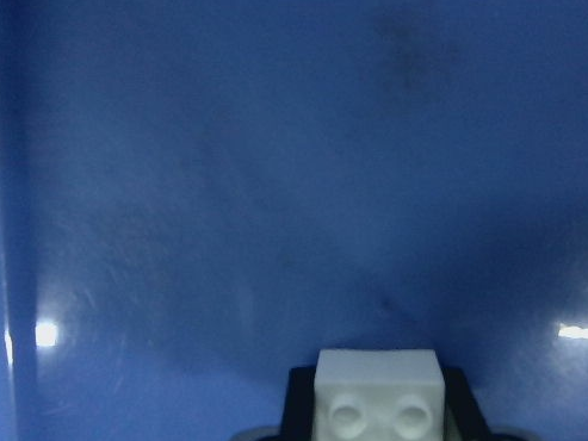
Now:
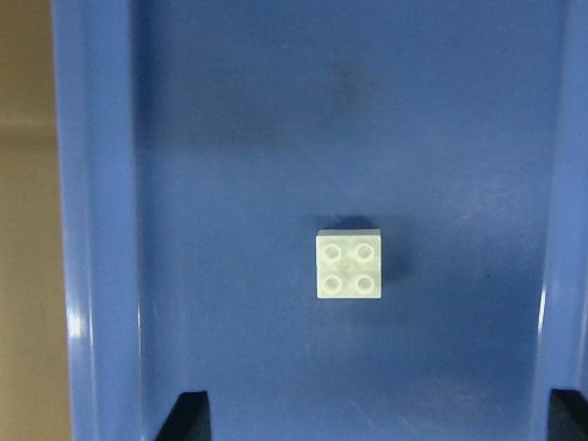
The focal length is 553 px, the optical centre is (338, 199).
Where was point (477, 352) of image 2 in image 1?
out of view
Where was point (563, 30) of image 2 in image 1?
out of view
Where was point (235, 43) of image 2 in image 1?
out of view
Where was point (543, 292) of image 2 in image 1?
out of view
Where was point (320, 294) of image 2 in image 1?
out of view
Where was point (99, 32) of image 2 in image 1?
out of view
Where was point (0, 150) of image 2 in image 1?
out of view
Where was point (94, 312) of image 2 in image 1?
out of view
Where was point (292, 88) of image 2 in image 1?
[296, 63]
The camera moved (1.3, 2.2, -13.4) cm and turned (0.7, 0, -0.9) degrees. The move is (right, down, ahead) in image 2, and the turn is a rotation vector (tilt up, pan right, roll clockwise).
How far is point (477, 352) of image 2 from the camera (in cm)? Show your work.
In image 1: out of view, so can't triangulate
Depth by eye ~ 29.0 cm
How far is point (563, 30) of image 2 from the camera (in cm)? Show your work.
In image 1: out of view, so can't triangulate
Depth by eye ~ 26.6 cm
